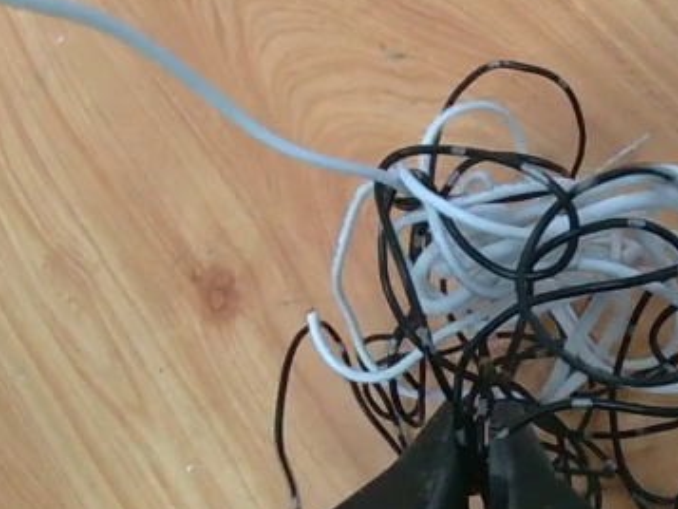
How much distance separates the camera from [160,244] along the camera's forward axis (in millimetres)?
232

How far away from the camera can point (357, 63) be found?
0.220m

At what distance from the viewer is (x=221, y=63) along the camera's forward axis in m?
0.237

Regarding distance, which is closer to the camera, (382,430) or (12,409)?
(382,430)

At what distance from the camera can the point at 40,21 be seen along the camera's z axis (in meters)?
0.266

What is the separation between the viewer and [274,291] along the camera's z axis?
215mm

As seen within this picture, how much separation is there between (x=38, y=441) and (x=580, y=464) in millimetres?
143

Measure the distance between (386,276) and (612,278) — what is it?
5.7 centimetres

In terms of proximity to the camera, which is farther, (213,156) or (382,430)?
(213,156)

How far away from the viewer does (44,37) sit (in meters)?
0.264

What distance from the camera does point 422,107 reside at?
210 millimetres

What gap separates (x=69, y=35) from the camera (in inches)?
10.25

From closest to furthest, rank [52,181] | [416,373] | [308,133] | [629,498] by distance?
1. [629,498]
2. [416,373]
3. [308,133]
4. [52,181]

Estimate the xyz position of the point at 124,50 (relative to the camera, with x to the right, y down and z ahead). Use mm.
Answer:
(-58, -57, 251)

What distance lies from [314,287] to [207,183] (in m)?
0.043

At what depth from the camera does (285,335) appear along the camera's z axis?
0.691 feet

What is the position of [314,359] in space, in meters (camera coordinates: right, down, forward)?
(-0.005, 0.026, 0.206)

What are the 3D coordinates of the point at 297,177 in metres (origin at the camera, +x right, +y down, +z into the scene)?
(-0.009, -0.020, 0.220)

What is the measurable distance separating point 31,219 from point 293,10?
0.093 meters

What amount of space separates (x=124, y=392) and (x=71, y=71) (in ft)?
0.311

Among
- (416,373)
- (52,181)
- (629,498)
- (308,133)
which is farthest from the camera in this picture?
(52,181)

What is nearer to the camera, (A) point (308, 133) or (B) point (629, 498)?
(B) point (629, 498)

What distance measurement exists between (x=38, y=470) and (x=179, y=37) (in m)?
0.122
